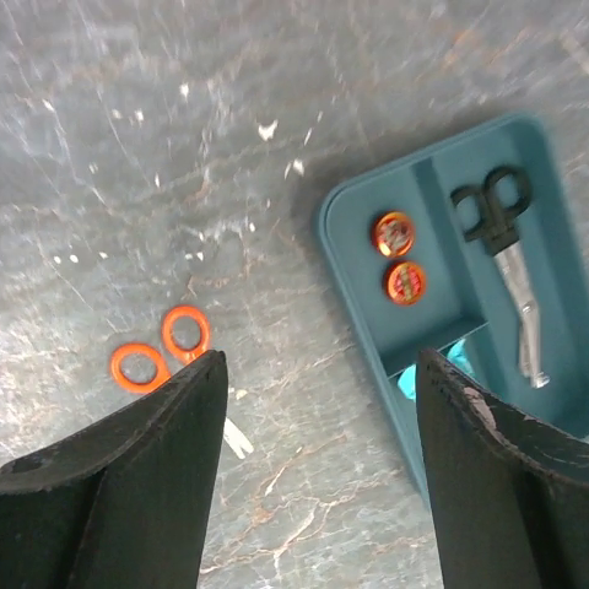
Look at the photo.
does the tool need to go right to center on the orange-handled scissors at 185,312 No.
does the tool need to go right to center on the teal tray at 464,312 Yes.
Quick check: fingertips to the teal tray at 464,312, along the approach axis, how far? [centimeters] About 12.2 centimeters, forward only.
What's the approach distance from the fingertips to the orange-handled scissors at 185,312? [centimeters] 8.9 centimeters.
